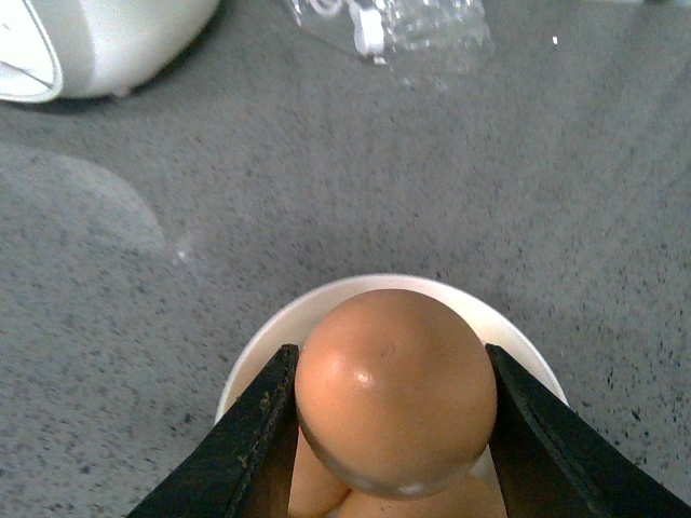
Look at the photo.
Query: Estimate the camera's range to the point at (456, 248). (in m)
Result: 0.237
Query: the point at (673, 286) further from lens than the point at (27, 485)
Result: yep
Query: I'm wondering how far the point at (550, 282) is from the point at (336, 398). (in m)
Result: 0.180
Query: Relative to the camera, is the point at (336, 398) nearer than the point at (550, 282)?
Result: yep
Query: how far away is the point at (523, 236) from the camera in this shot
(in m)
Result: 0.241
